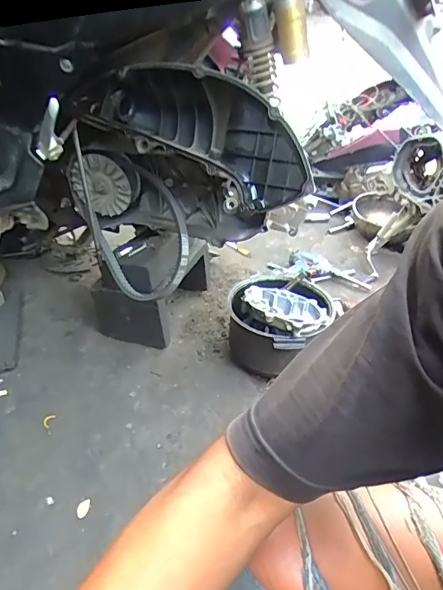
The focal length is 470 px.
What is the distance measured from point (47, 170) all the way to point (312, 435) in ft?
2.686

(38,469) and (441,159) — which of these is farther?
(441,159)

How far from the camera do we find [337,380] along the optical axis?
279 millimetres

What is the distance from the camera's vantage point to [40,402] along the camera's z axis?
94.5cm

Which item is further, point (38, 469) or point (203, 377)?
point (203, 377)

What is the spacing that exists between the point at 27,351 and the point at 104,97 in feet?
1.900

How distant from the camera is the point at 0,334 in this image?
1104 millimetres

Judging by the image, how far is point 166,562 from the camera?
0.272m

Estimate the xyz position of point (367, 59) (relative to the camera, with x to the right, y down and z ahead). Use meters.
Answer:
(0.501, -0.807, 1.599)

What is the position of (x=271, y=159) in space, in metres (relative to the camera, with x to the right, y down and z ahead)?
(0.078, -0.212, 0.730)

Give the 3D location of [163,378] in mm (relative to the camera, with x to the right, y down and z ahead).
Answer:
(-126, 180, 1011)

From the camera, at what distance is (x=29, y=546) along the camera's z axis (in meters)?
0.706

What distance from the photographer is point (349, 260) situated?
147.1 cm

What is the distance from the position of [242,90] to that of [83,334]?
66.3 centimetres

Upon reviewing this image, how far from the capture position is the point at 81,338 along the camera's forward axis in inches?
43.14

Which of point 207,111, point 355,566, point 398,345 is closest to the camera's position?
point 398,345

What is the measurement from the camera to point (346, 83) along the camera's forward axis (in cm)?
164.2

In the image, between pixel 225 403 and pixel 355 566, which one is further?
pixel 225 403

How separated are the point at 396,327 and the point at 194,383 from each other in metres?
0.770

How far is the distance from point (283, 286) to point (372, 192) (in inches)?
30.44

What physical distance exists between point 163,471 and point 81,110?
0.658 m

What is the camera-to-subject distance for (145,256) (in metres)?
1.009

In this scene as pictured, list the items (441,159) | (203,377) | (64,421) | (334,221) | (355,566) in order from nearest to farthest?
(355,566) → (64,421) → (203,377) → (441,159) → (334,221)
